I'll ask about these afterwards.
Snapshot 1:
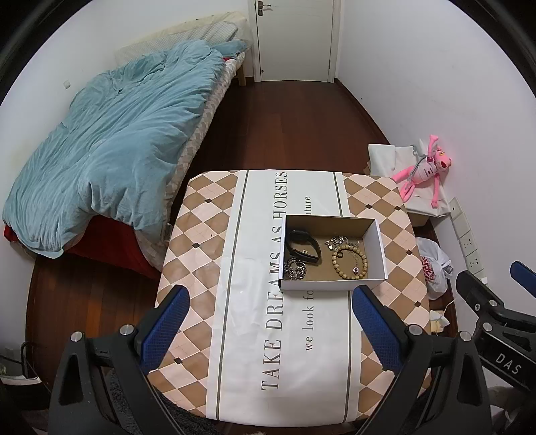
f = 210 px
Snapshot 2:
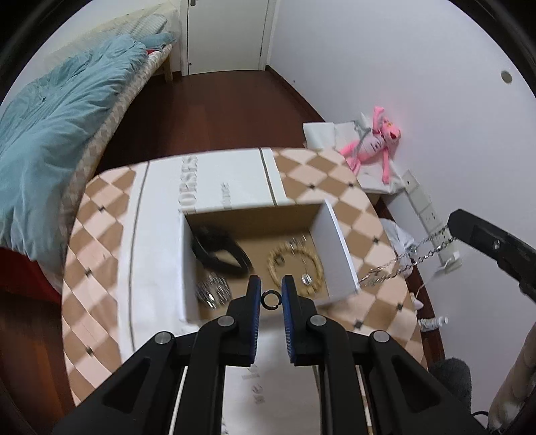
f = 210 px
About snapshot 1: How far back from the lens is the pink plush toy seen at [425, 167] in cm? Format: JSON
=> {"result_cm": 70.3}
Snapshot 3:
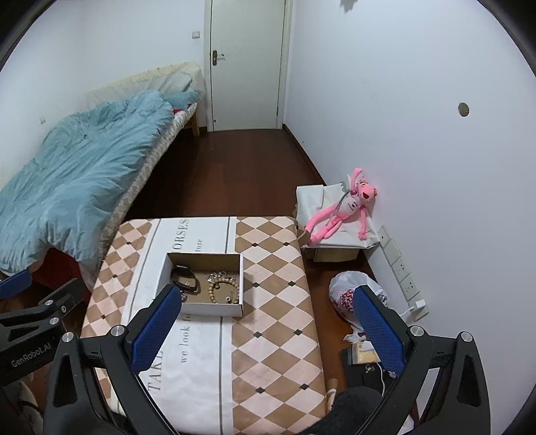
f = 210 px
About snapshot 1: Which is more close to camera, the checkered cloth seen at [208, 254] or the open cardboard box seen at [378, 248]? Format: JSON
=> {"result": "open cardboard box"}
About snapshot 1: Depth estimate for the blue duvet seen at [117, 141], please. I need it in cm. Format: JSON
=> {"result_cm": 38.5}
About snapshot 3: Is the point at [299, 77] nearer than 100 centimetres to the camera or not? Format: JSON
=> {"result": false}
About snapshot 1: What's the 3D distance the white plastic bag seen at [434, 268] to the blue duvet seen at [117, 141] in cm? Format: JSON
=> {"result_cm": 111.5}
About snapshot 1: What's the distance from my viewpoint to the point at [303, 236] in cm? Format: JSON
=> {"result_cm": 39.4}
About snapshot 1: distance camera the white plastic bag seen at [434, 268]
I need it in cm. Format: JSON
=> {"result_cm": 59.7}
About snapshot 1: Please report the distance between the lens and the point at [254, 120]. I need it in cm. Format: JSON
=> {"result_cm": 144.3}
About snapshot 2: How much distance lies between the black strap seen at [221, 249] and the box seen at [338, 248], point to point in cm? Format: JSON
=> {"result_cm": 15.0}
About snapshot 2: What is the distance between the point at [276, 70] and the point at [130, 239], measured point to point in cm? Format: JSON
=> {"result_cm": 212.2}
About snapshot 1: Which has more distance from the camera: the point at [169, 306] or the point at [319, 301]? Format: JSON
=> {"result": "point at [319, 301]"}
